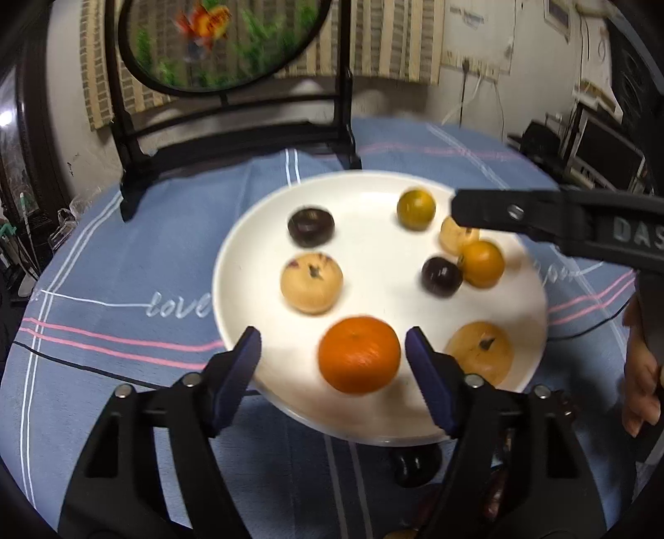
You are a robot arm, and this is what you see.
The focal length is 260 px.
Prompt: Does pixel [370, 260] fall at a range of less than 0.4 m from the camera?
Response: Yes.

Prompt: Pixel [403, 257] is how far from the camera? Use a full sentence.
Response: The range from the camera to pixel [403, 257] is 0.211 m.

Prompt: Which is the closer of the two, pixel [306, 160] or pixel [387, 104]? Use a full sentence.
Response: Of pixel [306, 160] and pixel [387, 104], the shallower in depth is pixel [306, 160].

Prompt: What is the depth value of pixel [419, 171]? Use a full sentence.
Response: Pixel [419, 171] appears at a camera distance of 0.322 m.

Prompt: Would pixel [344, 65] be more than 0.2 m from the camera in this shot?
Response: Yes.

